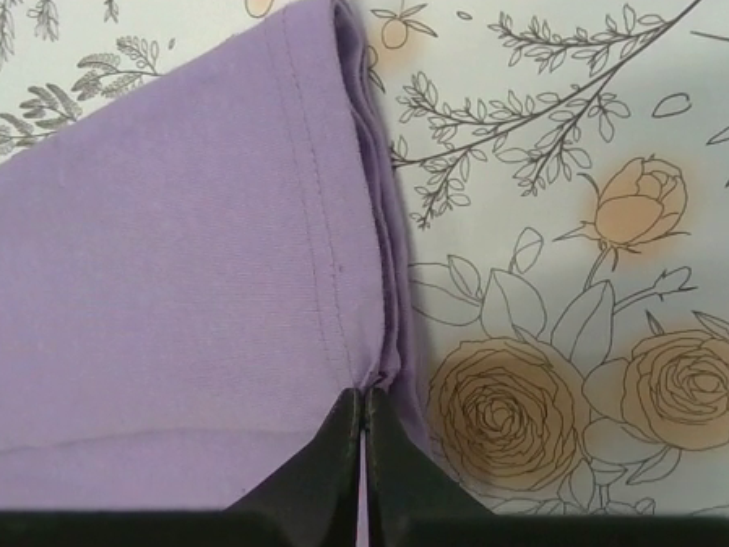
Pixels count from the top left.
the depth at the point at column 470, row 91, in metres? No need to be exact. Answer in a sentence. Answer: The distance between the lens and the point at column 470, row 91 is 0.15 metres.
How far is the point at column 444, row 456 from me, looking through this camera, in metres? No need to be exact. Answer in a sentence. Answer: The point at column 444, row 456 appears at a camera distance of 0.16 metres.
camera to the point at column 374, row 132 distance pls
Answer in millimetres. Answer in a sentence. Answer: Relative to the camera, the point at column 374, row 132 sits at a depth of 155 millimetres.
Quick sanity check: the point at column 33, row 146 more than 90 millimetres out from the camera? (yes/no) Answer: yes
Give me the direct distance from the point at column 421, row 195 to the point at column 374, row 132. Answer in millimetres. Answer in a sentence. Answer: The point at column 421, row 195 and the point at column 374, row 132 sit about 19 millimetres from each other.
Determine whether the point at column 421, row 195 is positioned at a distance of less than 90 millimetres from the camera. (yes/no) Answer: no
